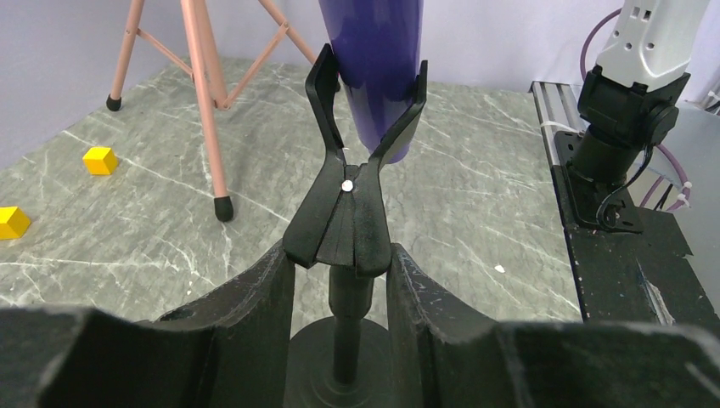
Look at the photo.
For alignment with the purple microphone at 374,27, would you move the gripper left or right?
right
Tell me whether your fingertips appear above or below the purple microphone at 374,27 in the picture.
below
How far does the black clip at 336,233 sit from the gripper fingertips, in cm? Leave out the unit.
2.4
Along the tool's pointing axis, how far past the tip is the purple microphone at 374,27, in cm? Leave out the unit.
4.4
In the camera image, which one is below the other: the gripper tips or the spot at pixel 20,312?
the spot at pixel 20,312
